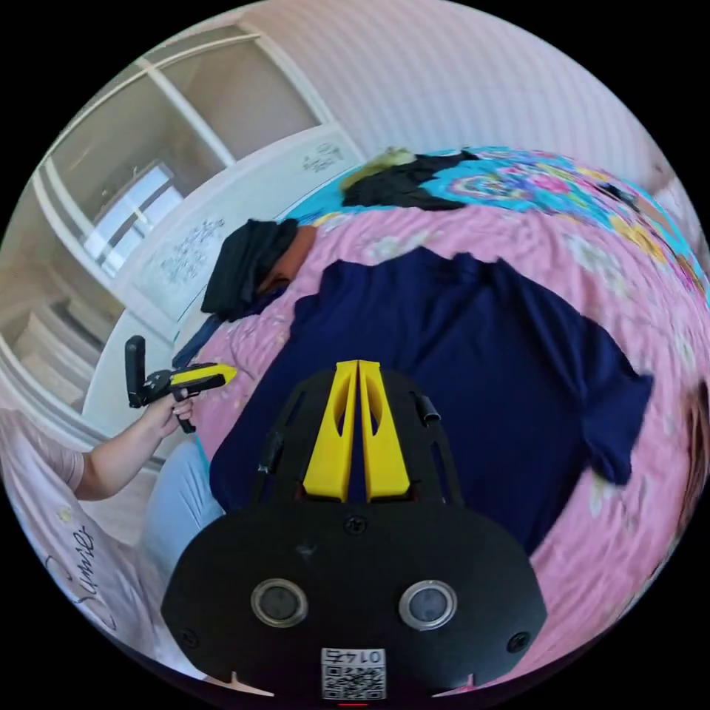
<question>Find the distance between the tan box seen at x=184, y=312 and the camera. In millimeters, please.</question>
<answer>not in frame</answer>
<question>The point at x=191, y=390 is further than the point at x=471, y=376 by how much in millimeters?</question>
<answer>74</answer>
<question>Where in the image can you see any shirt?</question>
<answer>x=459, y=369</answer>
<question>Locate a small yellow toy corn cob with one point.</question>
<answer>not in this picture</answer>
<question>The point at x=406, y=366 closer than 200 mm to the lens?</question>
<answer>nope</answer>
